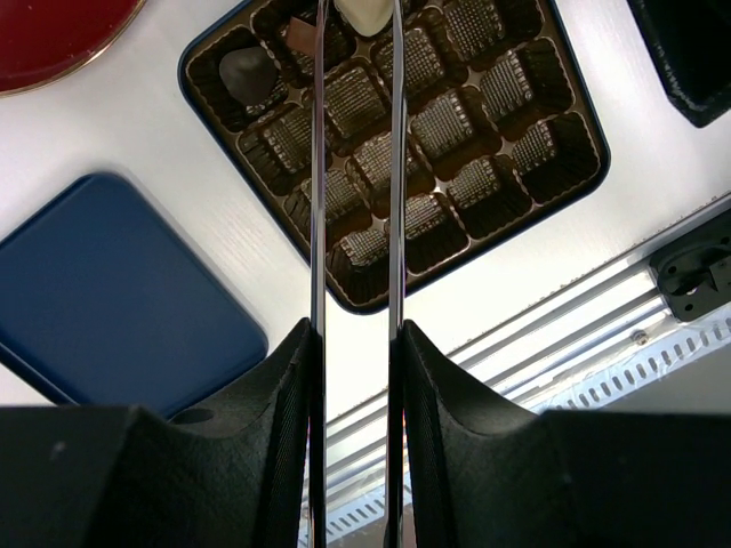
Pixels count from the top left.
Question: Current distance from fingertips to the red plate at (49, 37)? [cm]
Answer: 26.9

